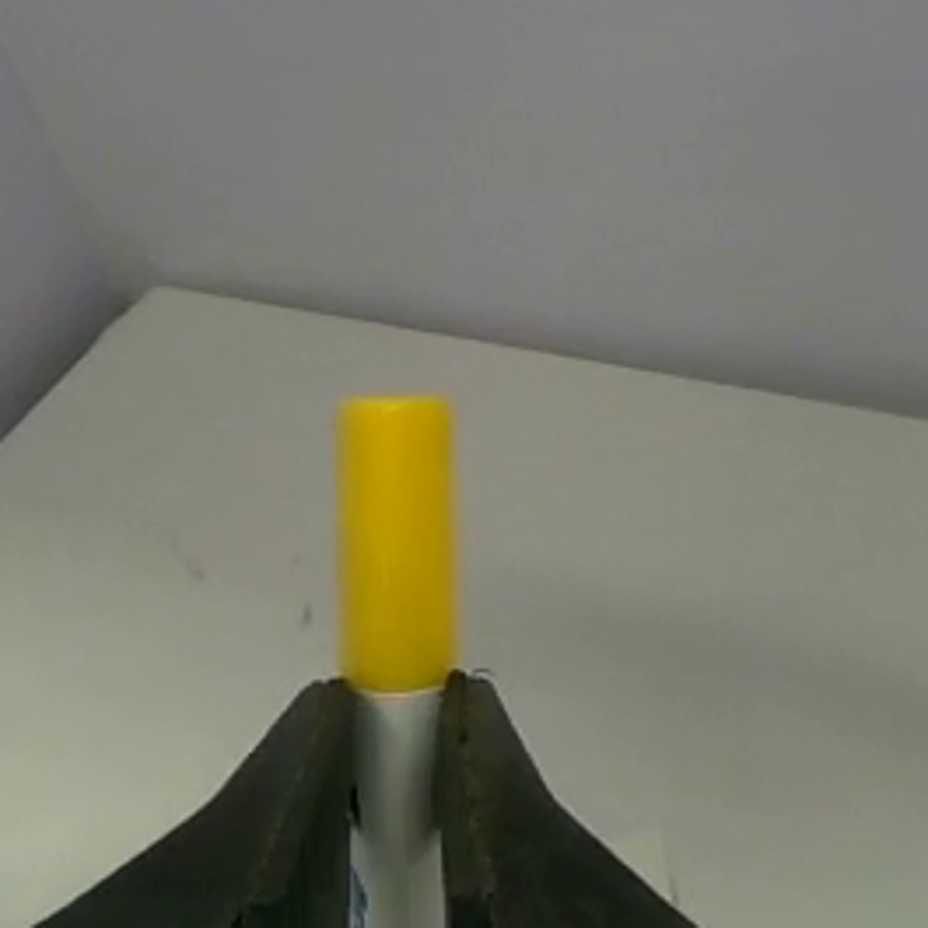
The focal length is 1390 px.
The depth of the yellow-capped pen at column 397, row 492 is 6 in.
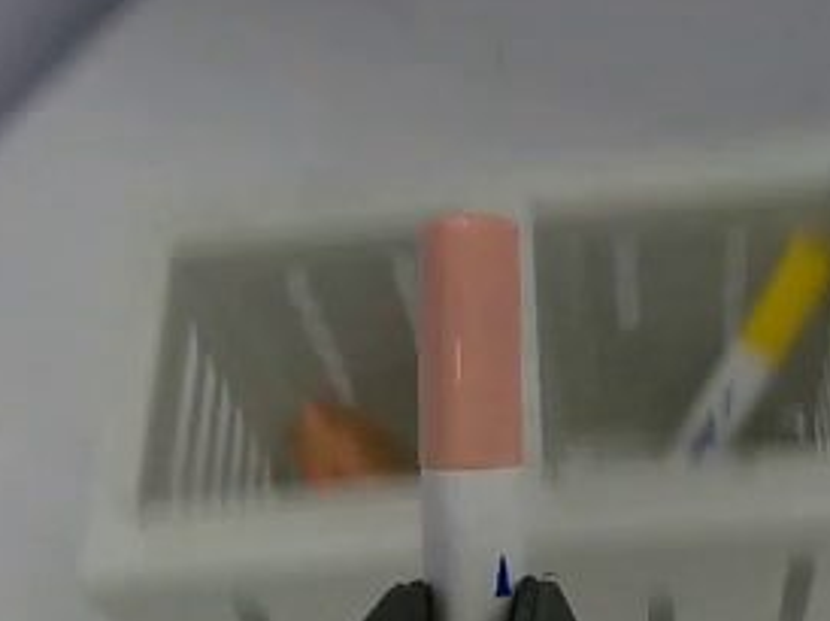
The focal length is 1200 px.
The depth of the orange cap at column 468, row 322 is 6 in.
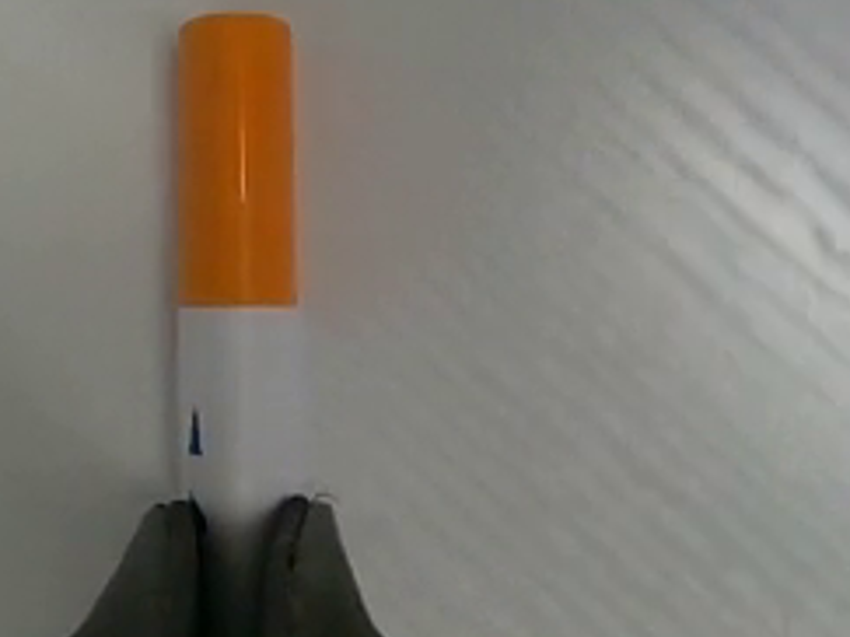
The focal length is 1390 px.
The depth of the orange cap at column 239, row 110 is 6 in.
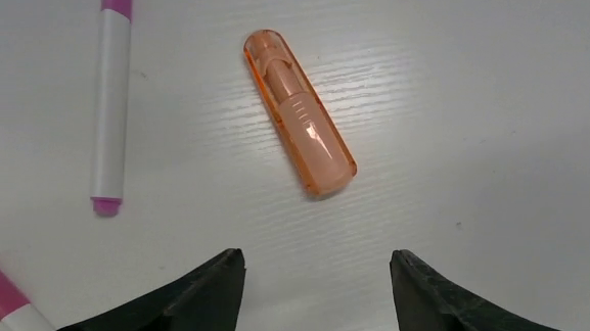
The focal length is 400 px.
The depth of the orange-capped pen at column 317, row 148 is 7 in.
